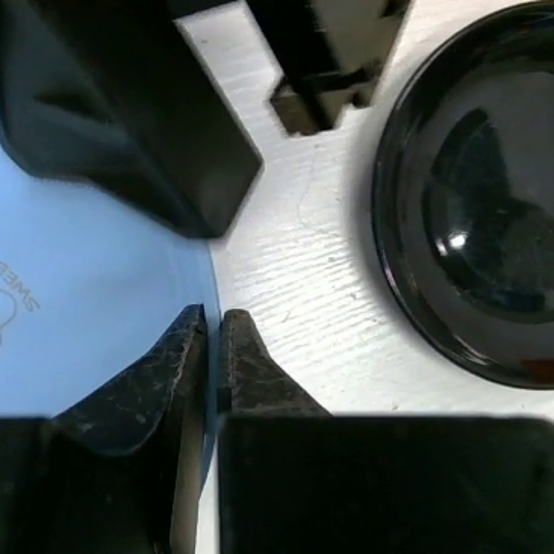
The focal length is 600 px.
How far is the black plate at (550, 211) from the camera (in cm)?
23.1
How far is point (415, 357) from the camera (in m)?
0.245
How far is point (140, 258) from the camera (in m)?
0.163
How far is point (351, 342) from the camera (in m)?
0.241
